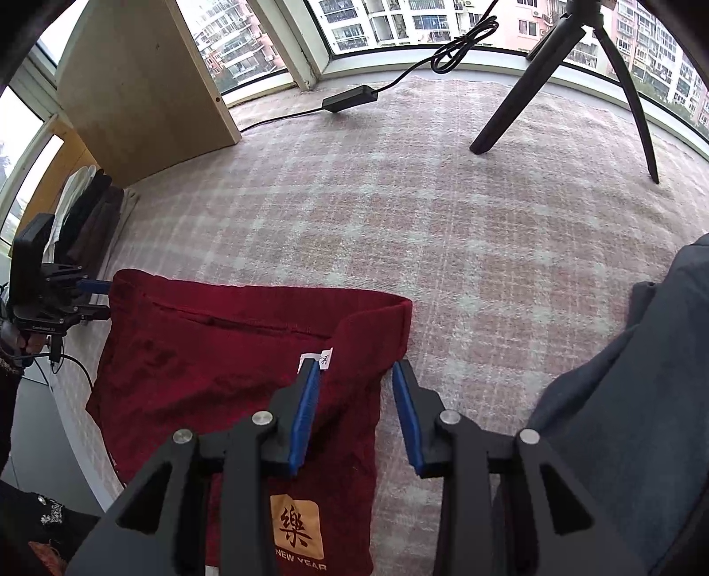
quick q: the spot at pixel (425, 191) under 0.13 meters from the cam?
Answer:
No.
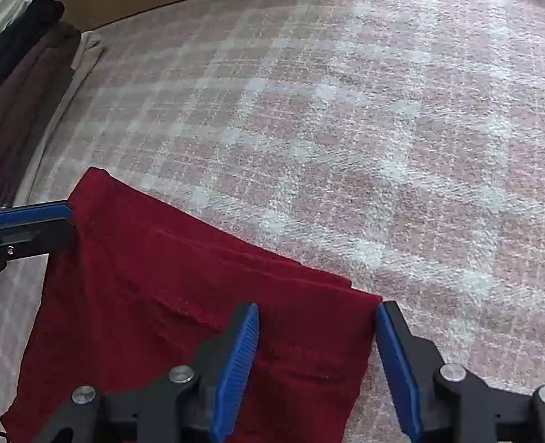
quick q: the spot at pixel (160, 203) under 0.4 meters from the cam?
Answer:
Yes.
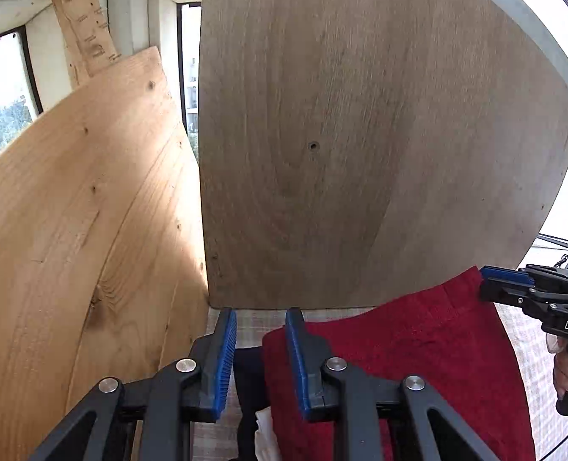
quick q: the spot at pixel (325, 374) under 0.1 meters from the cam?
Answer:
Yes.
